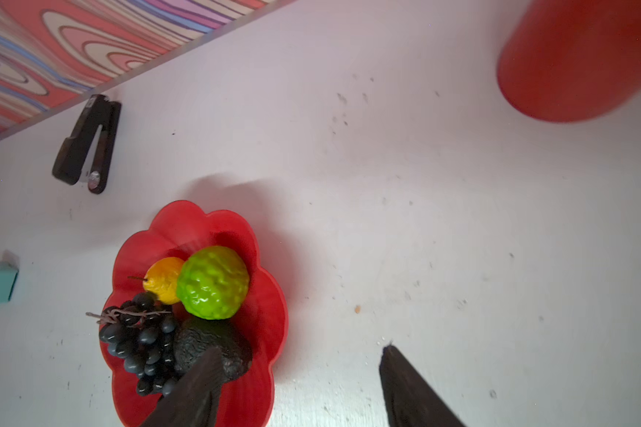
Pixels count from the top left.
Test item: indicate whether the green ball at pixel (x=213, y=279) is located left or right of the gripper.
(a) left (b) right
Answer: a
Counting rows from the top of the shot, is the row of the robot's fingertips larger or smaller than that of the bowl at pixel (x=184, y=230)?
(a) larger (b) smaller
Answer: a
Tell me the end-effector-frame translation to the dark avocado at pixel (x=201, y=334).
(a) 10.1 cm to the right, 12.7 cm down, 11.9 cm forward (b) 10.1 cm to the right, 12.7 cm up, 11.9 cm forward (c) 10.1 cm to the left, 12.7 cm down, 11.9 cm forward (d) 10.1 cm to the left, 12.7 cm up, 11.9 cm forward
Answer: c
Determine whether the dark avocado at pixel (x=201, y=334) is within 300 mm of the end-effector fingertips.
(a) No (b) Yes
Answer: b
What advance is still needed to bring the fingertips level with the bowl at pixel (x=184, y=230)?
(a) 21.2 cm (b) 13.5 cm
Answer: a
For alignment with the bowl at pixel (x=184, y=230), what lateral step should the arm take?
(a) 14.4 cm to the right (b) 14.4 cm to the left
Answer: b
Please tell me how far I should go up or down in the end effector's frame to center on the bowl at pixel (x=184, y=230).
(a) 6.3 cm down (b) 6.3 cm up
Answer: a
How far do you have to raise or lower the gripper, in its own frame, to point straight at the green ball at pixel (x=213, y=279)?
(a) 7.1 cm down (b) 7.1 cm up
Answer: a
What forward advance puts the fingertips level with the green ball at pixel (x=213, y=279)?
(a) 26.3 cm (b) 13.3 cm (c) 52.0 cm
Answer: b
